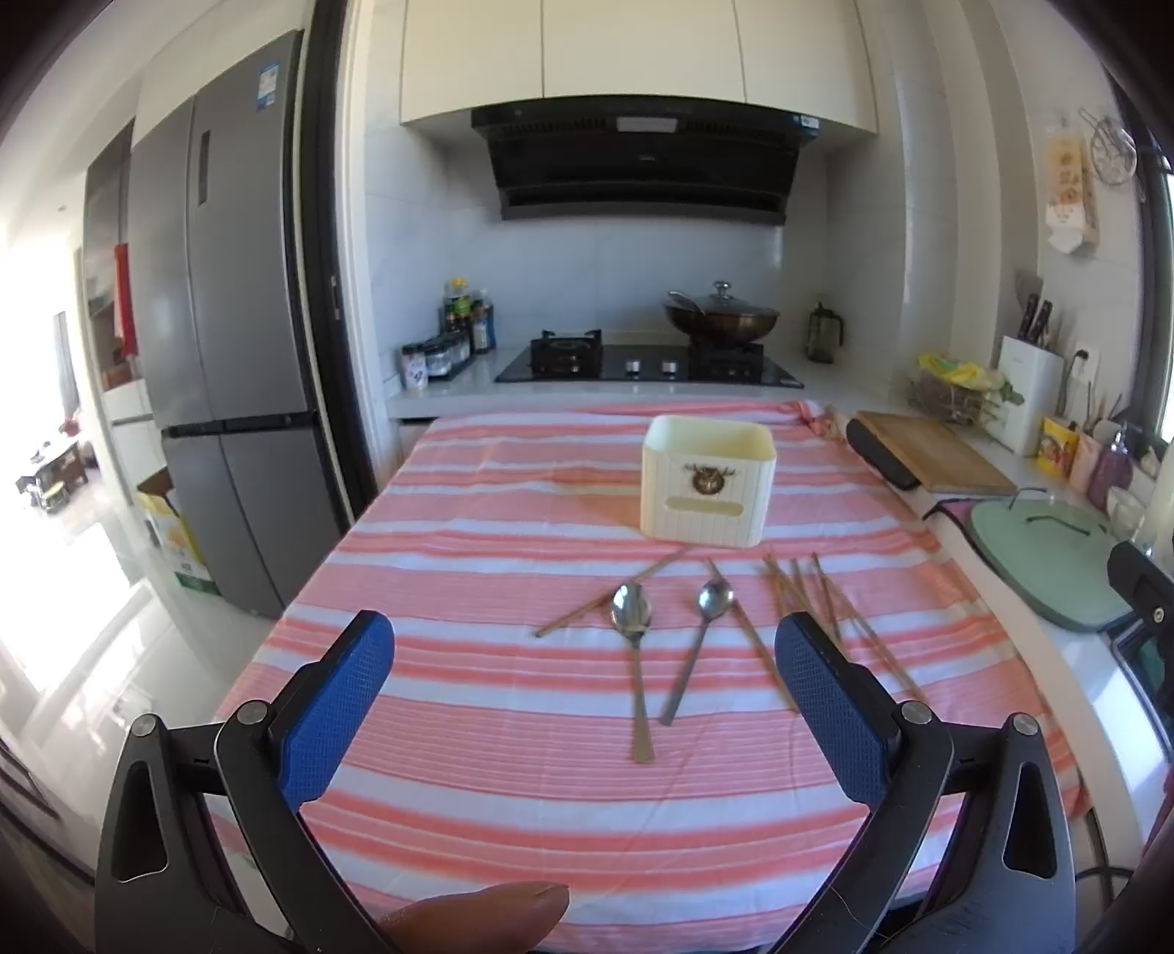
Q: What's the depth of the wooden chopstick at x=878, y=643 in this frame? (in centimetres) Round it.
A: 38 centimetres
Q: Planning a pinch grasp on the cream utensil box at x=706, y=475: how wide is it? (in centimetres) Round it.
A: 16 centimetres
